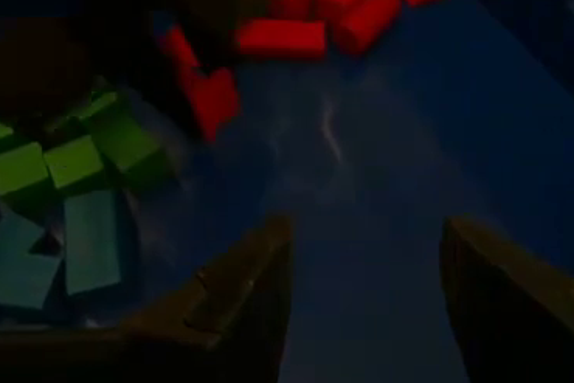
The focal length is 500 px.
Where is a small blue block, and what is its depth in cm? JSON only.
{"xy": [100, 233], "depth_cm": 28.1}
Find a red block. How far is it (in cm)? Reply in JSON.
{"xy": [371, 17], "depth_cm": 39.9}
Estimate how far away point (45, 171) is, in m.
0.300
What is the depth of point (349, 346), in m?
0.278
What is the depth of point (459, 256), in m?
0.093
